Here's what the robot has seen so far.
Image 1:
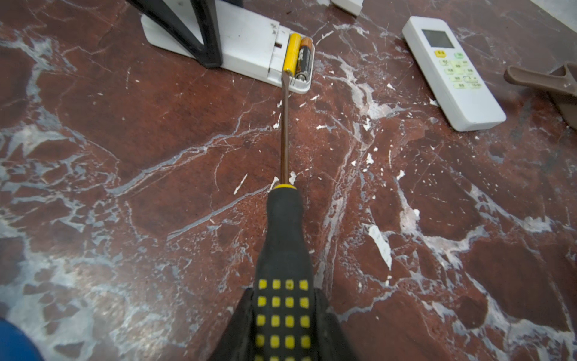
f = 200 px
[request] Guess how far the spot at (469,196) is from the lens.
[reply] Approximately 17.3cm
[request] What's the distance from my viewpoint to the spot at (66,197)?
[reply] Approximately 11.0cm
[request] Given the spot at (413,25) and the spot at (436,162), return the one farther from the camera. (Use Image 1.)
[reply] The spot at (413,25)
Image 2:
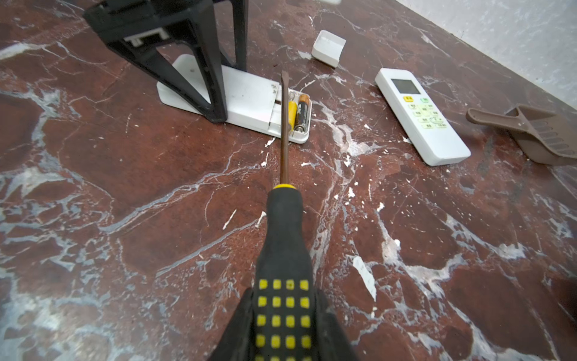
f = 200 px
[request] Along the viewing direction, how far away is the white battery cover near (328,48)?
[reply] Approximately 27.3cm
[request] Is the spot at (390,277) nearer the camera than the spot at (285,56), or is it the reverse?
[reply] The spot at (390,277)
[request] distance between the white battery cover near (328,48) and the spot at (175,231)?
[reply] Approximately 27.7cm
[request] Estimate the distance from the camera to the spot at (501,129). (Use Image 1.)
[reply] Approximately 21.5cm
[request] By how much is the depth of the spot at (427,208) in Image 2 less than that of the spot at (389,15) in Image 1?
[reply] 5.6cm
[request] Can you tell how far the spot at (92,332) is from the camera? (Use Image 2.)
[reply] Approximately 9.9cm
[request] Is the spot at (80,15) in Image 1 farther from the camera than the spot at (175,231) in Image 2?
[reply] Yep
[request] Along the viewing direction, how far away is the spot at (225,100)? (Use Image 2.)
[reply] Approximately 15.6cm
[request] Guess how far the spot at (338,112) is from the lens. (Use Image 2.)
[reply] Approximately 22.3cm
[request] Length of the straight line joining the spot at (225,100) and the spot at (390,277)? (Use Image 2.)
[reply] Approximately 17.5cm
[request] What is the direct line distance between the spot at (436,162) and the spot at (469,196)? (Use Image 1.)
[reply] Approximately 3.7cm
